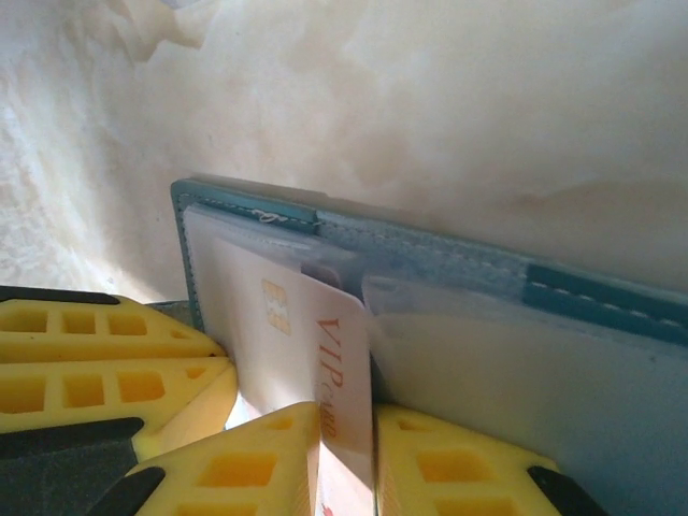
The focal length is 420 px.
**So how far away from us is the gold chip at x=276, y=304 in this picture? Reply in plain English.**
From the viewpoint of this photo, the gold chip at x=276, y=304 is 9 cm away.

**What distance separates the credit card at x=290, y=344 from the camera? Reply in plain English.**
Along the camera's viewing axis, the credit card at x=290, y=344 is 9 cm out.

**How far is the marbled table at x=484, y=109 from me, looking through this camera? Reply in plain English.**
In camera coordinates, the marbled table at x=484, y=109 has a depth of 6 cm.

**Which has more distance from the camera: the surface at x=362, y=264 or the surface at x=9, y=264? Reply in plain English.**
Given the surface at x=9, y=264 and the surface at x=362, y=264, the farther one from the lens is the surface at x=9, y=264.

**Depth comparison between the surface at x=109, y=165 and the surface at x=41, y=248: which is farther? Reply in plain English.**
Measured from the camera, the farther of the surface at x=109, y=165 and the surface at x=41, y=248 is the surface at x=41, y=248.

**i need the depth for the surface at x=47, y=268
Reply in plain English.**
The estimated depth of the surface at x=47, y=268 from the camera is 27 cm.

